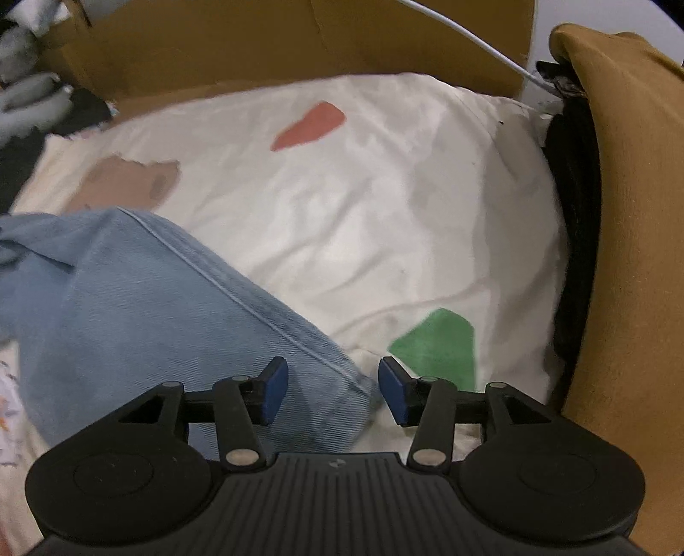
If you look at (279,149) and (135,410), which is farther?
(279,149)

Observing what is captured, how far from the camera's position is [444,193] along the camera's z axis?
20.1 centimetres

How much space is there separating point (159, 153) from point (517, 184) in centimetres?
36.4

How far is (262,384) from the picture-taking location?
0.10 meters

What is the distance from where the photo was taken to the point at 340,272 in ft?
0.62

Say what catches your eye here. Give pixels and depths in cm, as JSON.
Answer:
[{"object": "printed bed sheet", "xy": [364, 223], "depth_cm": 20.5}]

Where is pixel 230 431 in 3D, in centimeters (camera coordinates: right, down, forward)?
(-2.4, 3.1, 6.6)

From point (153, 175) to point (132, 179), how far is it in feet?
0.12

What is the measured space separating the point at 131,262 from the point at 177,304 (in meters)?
0.05

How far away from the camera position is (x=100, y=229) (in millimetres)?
194

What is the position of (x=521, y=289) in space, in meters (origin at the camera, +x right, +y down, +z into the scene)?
(0.104, -0.004, 0.159)

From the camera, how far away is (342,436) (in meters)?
0.13

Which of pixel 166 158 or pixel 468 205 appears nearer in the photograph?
pixel 468 205

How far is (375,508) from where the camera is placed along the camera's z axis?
4.5 cm

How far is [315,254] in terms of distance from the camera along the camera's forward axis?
0.657ft

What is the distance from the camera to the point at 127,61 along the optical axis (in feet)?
1.33

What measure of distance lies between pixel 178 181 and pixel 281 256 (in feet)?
0.53

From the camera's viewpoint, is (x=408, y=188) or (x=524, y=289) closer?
(x=524, y=289)
